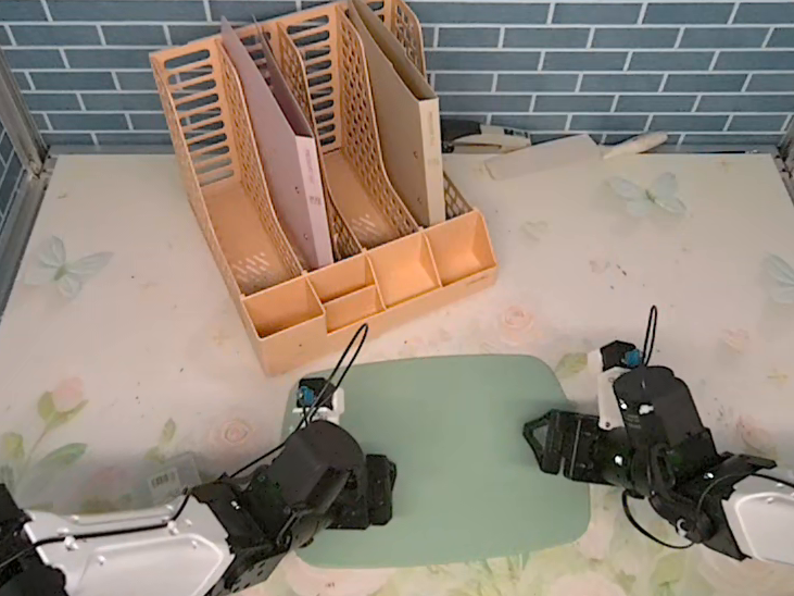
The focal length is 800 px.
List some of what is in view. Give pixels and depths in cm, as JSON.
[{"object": "pink folder", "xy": [291, 151], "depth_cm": 83.1}, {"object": "beige folder", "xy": [413, 115], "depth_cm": 88.0}, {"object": "peach plastic file organizer", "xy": [309, 139], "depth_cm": 82.4}]
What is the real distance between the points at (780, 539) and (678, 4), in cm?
72.0
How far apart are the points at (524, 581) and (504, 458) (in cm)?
13.2
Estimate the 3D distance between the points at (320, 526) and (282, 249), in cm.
43.1
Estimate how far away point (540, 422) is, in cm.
86.4
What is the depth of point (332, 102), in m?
1.141
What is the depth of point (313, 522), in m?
0.721
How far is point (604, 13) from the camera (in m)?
1.087
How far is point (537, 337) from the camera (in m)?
1.030
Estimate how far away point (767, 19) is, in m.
1.095
